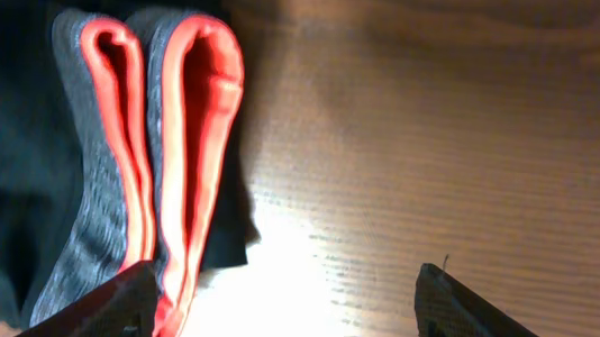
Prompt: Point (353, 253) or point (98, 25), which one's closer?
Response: Point (98, 25).

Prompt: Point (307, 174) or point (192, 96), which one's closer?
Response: Point (192, 96).

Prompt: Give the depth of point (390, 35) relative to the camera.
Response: 18.5 cm.

